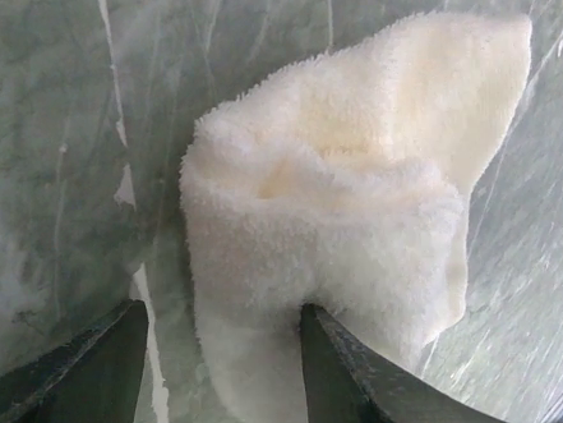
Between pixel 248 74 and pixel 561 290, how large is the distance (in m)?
0.43

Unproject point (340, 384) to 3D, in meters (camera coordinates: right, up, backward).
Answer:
(0.010, -0.030, -0.094)

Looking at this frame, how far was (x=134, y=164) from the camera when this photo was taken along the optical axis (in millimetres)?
135

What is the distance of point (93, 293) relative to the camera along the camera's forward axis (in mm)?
138

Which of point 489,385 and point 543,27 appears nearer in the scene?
point 543,27

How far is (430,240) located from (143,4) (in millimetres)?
86

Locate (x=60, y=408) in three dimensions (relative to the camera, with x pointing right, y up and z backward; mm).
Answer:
(-32, -29, -77)

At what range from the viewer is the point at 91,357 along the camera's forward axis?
9.6 centimetres

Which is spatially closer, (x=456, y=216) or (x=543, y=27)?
(x=456, y=216)

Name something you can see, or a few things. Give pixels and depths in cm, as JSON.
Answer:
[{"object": "towel", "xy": [344, 189], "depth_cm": 13.4}]

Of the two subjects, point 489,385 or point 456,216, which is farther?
point 489,385

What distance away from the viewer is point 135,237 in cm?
14.3

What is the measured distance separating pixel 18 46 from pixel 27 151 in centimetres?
2.1

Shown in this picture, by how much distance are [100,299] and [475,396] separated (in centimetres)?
36.0

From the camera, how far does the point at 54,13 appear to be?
0.11 m

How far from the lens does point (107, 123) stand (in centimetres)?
12.6

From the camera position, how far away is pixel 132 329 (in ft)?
0.41

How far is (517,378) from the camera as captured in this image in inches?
19.27
